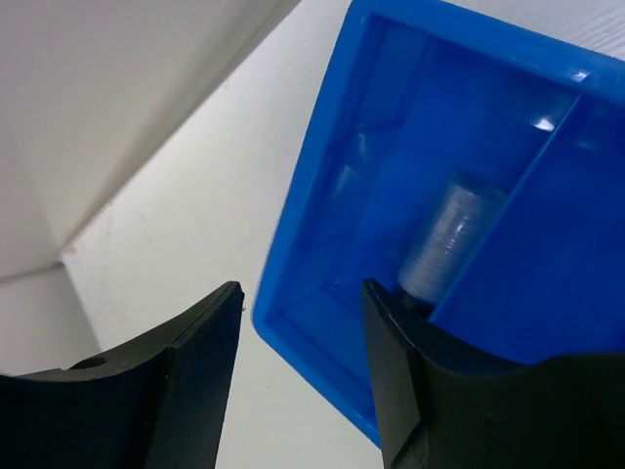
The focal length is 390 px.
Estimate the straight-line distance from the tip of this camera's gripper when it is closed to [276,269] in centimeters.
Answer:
7.3

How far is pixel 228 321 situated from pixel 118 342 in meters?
0.575

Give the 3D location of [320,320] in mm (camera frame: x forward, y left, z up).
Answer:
(255, -4, -55)

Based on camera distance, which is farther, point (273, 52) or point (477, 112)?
point (273, 52)

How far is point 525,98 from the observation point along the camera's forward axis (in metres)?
0.192

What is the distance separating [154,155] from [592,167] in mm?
392

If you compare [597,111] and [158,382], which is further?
[597,111]

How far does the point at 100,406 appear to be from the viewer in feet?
0.168

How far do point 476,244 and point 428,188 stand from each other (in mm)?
56

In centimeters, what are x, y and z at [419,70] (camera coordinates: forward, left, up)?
(20.7, -5.7, 9.0)

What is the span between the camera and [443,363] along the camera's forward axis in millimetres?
68

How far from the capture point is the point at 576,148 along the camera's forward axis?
0.185m

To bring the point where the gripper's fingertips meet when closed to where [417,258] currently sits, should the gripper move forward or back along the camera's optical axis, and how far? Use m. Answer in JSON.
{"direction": "forward", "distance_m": 0.067}

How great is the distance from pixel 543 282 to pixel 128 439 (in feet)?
0.703

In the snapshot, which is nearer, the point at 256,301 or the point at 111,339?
the point at 256,301

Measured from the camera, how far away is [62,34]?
0.772ft

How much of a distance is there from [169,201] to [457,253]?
0.326 metres

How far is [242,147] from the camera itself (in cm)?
33.4

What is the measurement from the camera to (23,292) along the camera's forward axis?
68.4 centimetres

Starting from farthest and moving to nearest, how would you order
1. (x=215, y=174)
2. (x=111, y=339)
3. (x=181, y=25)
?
(x=111, y=339) > (x=215, y=174) > (x=181, y=25)

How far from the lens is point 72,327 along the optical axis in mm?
718

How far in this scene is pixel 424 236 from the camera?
212 millimetres

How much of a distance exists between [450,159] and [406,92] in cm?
4.7

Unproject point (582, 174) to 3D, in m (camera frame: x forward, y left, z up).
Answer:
(0.186, -0.131, 0.031)

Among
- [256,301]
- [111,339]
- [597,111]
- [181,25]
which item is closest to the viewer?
[597,111]

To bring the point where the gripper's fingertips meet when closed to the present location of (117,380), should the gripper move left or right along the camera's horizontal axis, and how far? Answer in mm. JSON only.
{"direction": "left", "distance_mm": 24}

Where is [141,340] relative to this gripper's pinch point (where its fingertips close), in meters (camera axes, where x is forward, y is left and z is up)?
(-0.060, 0.035, -0.005)
